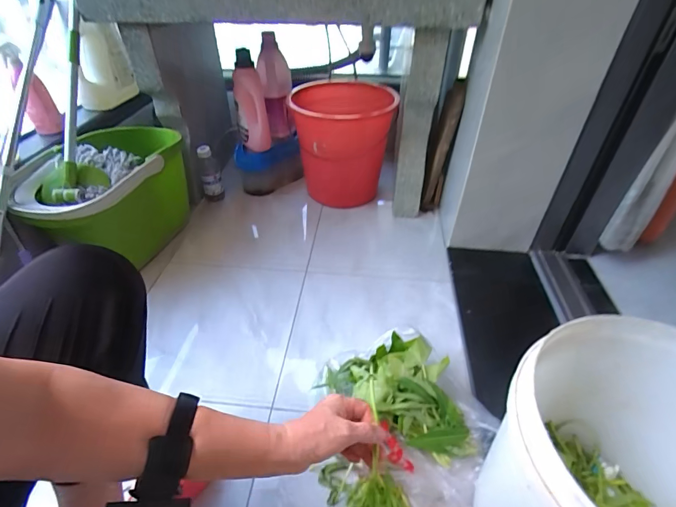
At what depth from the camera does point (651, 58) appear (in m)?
0.751

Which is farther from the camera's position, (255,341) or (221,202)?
(221,202)

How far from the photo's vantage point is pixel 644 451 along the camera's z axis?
55.2cm

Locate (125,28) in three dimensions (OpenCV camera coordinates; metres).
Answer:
(-0.551, -0.585, 0.973)

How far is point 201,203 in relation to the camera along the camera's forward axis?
52.26 inches

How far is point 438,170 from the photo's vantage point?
118.1 cm

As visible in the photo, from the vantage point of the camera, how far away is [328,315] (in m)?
0.919

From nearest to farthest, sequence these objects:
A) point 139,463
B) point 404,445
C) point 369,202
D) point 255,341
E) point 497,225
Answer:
point 139,463, point 404,445, point 255,341, point 497,225, point 369,202

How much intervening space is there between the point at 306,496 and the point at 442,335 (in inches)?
17.23

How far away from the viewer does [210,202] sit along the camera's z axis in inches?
52.23

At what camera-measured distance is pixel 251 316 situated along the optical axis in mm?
903

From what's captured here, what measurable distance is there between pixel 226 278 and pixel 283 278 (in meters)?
0.157

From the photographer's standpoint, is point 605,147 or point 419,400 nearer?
point 419,400

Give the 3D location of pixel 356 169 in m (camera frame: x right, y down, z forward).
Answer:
(0.058, -0.264, 1.186)

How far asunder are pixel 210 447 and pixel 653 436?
60.9cm

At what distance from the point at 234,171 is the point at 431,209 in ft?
2.311

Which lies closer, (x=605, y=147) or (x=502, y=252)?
(x=605, y=147)

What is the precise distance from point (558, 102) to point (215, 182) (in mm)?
1013

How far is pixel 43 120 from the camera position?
3.487 ft

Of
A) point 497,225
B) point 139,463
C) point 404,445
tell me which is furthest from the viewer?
point 497,225

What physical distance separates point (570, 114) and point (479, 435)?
728mm

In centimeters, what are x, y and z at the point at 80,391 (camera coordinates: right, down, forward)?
(-20.6, 11.0, 30.0)

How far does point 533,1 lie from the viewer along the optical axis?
697 millimetres
